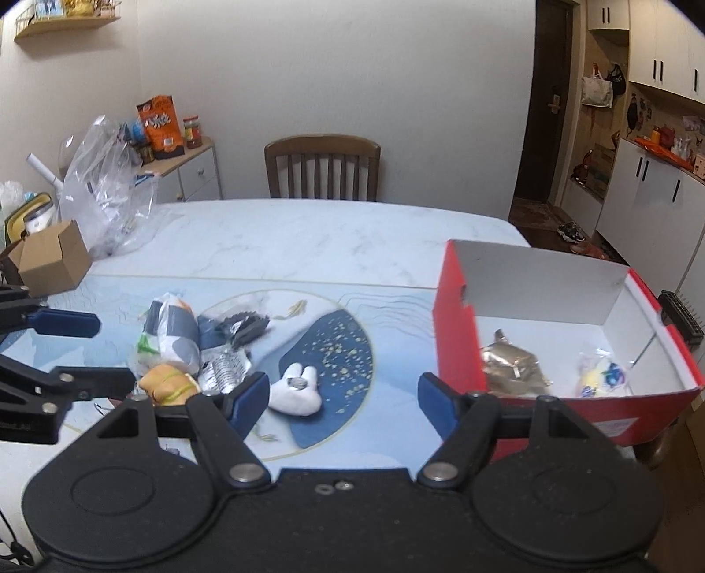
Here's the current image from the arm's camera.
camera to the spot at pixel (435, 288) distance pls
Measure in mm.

I'd estimate 456 millimetres.

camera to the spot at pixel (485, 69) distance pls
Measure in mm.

I'd estimate 924 millimetres.

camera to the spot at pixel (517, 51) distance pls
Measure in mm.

I'd estimate 843 millimetres.

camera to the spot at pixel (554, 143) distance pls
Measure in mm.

I'd estimate 2329 millimetres.

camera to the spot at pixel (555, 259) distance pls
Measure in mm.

I'd estimate 337 millimetres.

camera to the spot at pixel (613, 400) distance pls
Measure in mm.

I'd estimate 174 millimetres.

